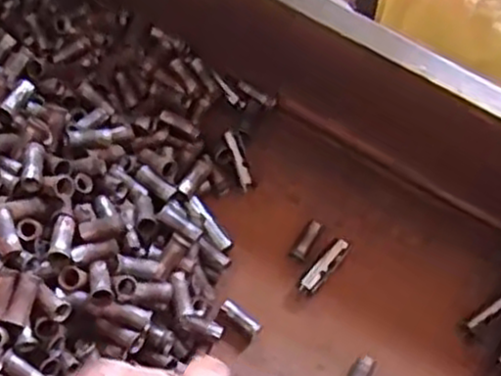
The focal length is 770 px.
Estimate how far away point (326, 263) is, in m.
0.43
